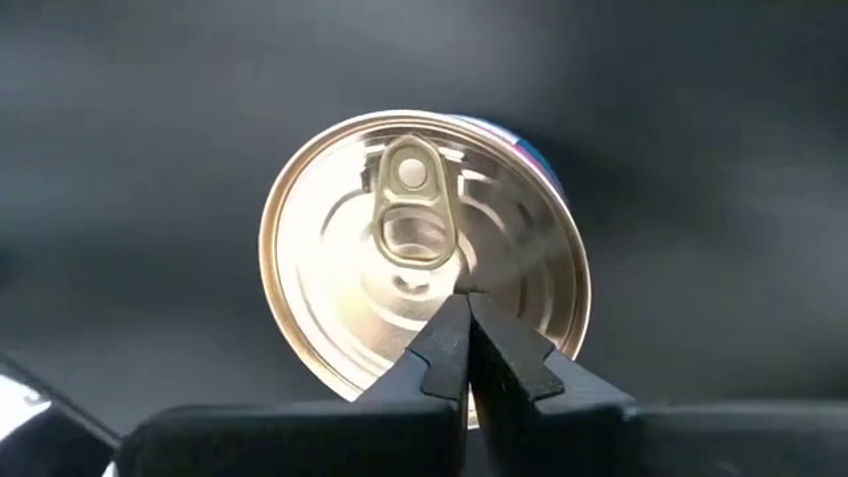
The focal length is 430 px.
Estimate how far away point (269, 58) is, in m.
0.143
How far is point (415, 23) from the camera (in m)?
0.126
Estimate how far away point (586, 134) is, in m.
0.124
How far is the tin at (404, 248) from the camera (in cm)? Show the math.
Real span ≈ 8.5 cm
Edge pixels: (261, 275), (571, 217)
Span in pixels = sqrt((571 - 261)^2 + (275 - 217)^2) = 315 px
Depth = focal length * real span / span in pixels = 430 * 8.5 / 315 = 11.6 cm
